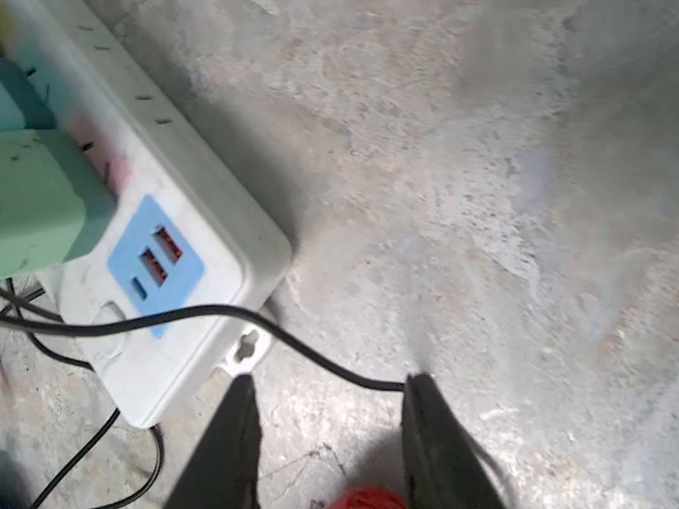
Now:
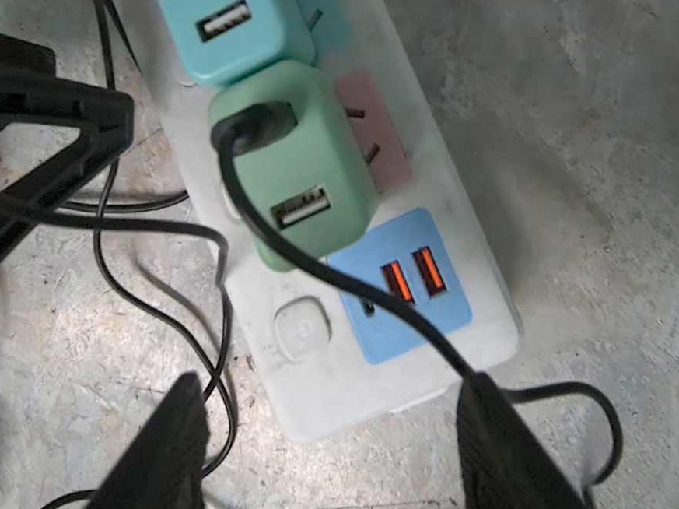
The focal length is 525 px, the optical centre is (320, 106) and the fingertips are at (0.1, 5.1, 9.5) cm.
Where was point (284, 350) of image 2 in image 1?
[104, 353]
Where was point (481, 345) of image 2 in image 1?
[218, 288]
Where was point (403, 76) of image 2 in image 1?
[100, 101]
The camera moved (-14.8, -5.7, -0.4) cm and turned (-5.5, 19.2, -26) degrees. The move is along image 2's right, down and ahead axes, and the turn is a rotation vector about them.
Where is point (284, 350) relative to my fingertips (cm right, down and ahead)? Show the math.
In image 1: (104, 353)
Lens distortion: small
Corrected for the turn = (104, 353) rotated by (5.5, -19.2, 26) degrees = (-233, 162)
Parallax in x = -233 - 284 = -517 px
Pixels from centre = -233 - 320 = -553 px
Depth = (focal length × move right - pixels from centre × move ahead) / parallax = (525 × (-14.8) - (-553) × (-0.4)) / (-517) = (-7770 - 221.2) / (-517) = -7991.2 / (-517) = 15.5 cm
Right of the camera ≈ -1.1 cm
Down from the camera ≈ 6.7 cm
Offset = (right, down, depth) - fingertips = (-1.1, 6.7, 15.5) - (0.1, 5.1, 9.5) = (-1.2, 1.6, 6.0) cm
Between the fingers? no
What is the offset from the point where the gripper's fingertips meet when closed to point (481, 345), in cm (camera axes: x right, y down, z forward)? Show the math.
In image 1: (218, 288)
Lens distortion: small
Corrected for the turn = (218, 288) rotated by (5.5, -19.2, 26) degrees = (-46, 145)
Parallax in x = -46 - 481 = -527 px
Pixels from centre = -46 - 320 = -366 px
Depth = (focal length × move right - pixels from centre × move ahead) / parallax = (525 × (-14.8) - (-366) × (-0.4)) / (-527) = (-7770 - 146.4) / (-527) = -7916.4 / (-527) = 15.0 cm
Right of the camera ≈ 4.6 cm
Down from the camera ≈ 6.4 cm
Offset = (right, down, depth) - fingertips = (4.6, 6.4, 15.0) - (0.1, 5.1, 9.5) = (4.5, 1.3, 5.5) cm
Between the fingers? no
